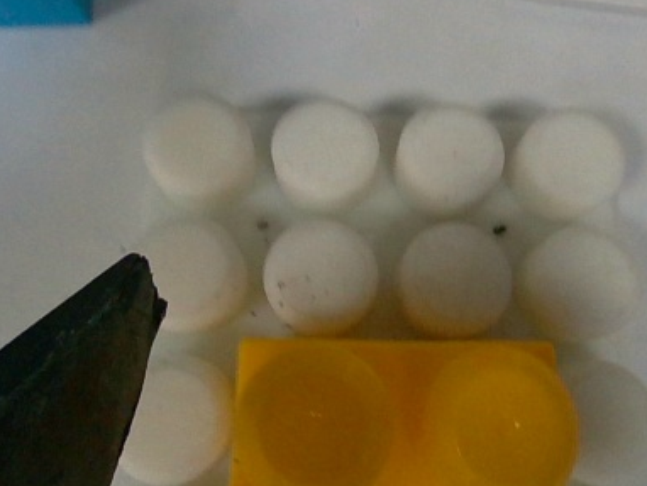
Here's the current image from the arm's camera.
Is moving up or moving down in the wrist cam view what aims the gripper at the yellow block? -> down
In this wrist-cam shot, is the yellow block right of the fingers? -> nope
